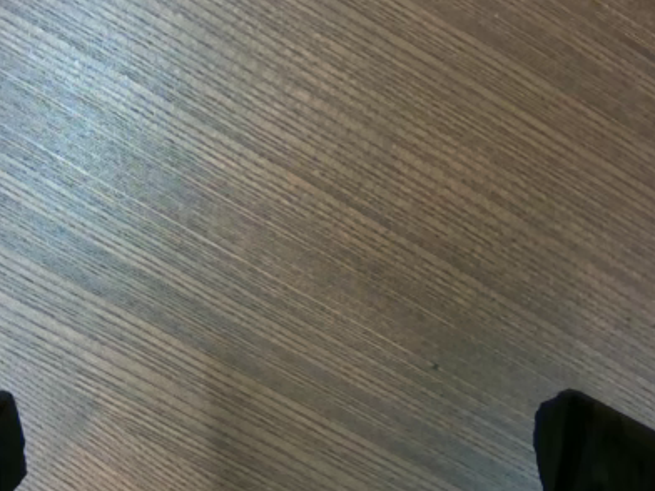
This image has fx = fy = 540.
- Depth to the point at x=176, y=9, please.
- ~18.4 centimeters
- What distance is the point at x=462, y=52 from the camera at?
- ~19.5 centimeters
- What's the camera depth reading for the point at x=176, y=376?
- ~18.8 centimeters
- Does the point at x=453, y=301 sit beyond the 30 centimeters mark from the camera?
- no
